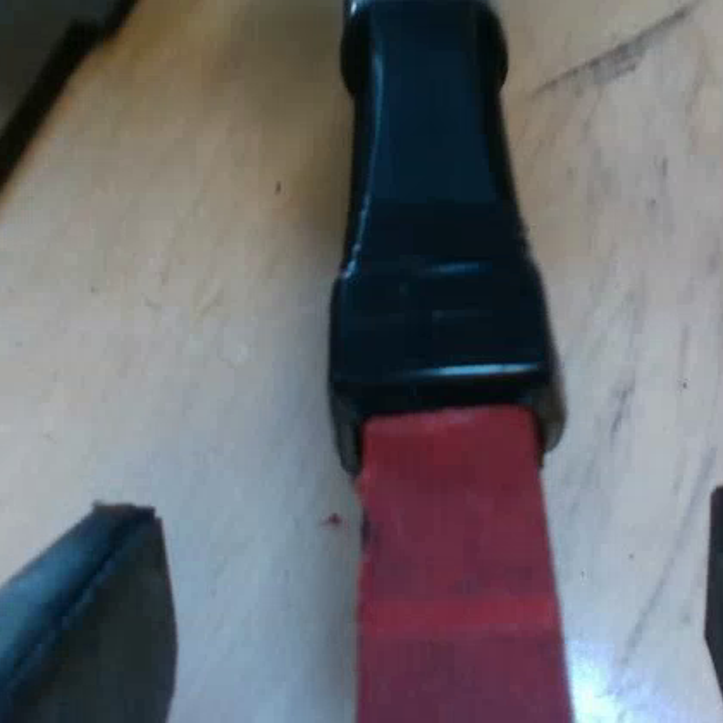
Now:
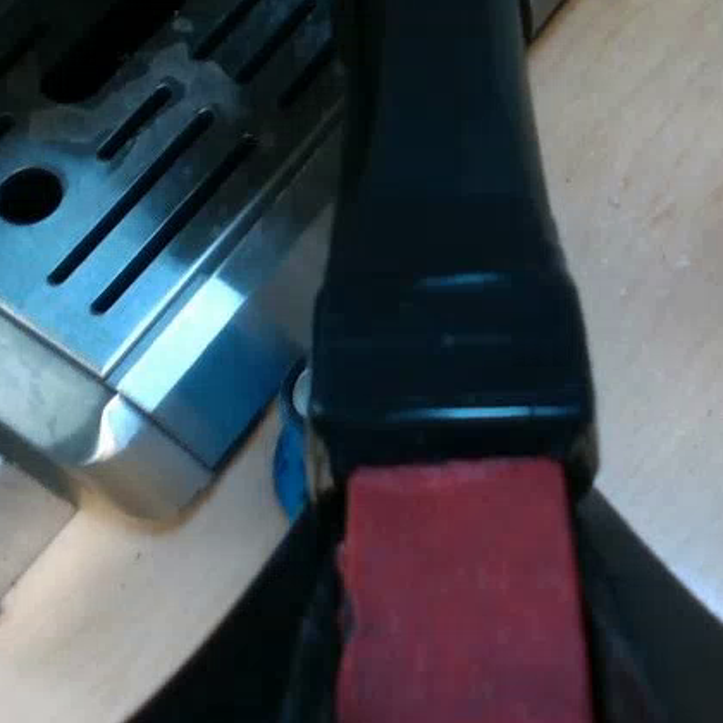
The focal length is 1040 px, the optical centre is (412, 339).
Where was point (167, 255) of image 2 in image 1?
out of view
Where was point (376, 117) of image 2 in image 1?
moved
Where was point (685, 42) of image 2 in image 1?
[206, 108]
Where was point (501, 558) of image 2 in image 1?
moved
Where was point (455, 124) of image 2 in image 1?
moved
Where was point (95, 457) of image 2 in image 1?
out of view
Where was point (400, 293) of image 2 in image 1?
moved
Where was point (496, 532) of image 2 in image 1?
moved
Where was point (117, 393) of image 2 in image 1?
out of view
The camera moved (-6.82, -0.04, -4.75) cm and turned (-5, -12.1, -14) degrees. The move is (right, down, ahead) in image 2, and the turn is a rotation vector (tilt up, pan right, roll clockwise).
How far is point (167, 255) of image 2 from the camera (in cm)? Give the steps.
In image 1: out of view, so can't triangulate
Depth ≈ 28.1 cm
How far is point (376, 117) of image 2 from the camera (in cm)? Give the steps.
In image 1: it moved, so can't triangulate
Depth ≈ 11.2 cm
